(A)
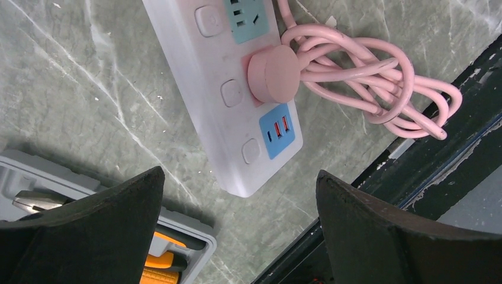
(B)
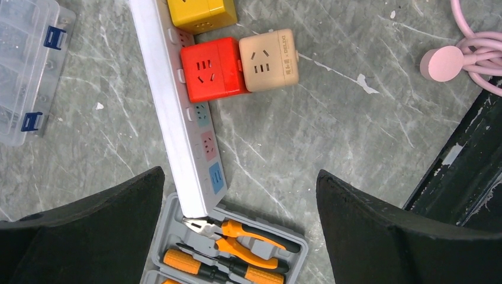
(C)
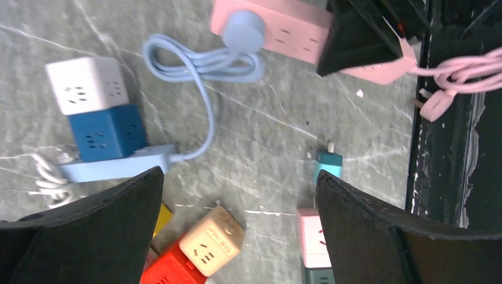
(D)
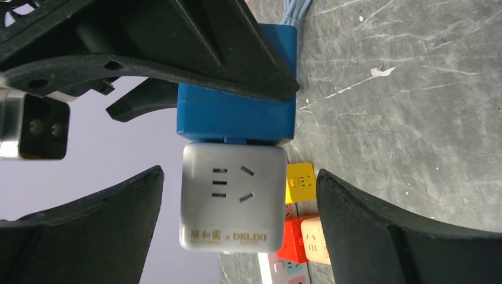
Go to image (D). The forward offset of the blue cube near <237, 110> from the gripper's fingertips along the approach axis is 0.011 m.
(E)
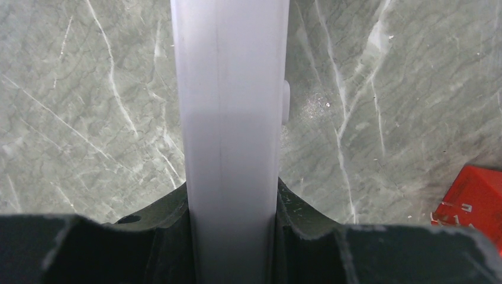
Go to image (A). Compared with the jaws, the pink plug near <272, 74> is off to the right.
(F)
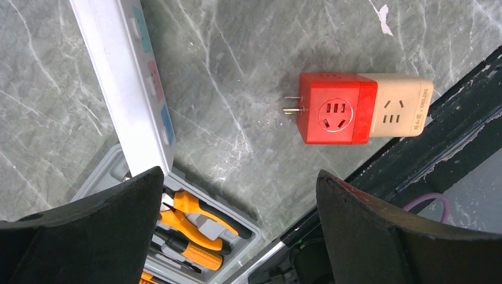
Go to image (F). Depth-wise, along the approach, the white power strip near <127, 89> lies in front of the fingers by 0.061 m.
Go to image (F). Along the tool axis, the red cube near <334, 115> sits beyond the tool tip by 0.083 m.
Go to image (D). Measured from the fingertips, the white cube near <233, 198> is 0.020 m away.
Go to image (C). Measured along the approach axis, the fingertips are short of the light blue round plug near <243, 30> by 0.126 m.
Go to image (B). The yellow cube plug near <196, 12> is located 0.192 m from the end effector's fingertips.
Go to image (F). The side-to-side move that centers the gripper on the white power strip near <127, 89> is 0.081 m to the left.
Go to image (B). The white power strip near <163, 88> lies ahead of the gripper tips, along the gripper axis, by 0.130 m.
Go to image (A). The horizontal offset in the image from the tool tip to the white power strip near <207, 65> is 0.018 m to the left.
